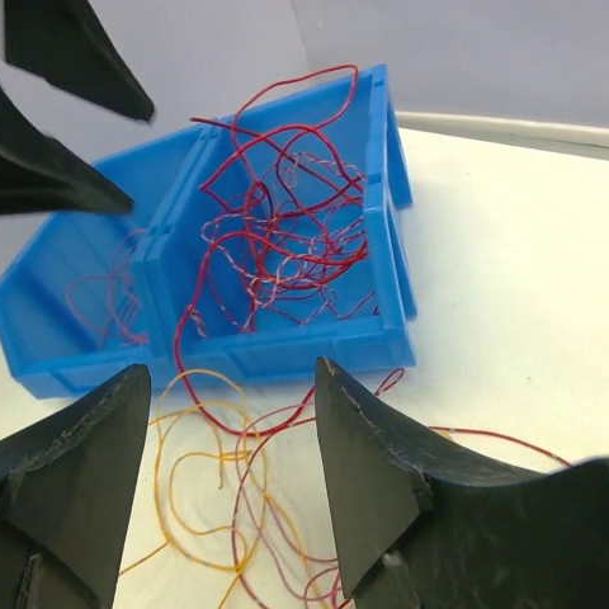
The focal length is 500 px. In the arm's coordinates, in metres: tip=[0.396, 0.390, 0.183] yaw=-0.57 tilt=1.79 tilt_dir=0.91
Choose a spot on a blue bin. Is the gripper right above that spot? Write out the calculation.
Blue bin: pixel (66, 248)
Where the gripper would land: (359, 594)
Gap right in the image ≈ -0.193 m
Gap up in the image ≈ 0.291 m
Image right, in the arm's axes = (cos(yaw), sin(yaw)) = (cos(-0.57), sin(-0.57)) = (0.842, -0.540)
Image up, in the arm's axes = (-sin(yaw), cos(yaw)) = (0.540, 0.842)
Move = gap right · image right + gap up · image up = -0.193 · (0.842, -0.540) + 0.291 · (0.540, 0.842) = (-0.005, 0.349) m
New position = tip + move = (0.396, 0.390) + (-0.005, 0.349) = (0.391, 0.739) m
Length of the move = √((-0.005)² + 0.349²) = 0.349 m
Lined up (within 0.02 m)? 0.349 ≥ 0.02, so no
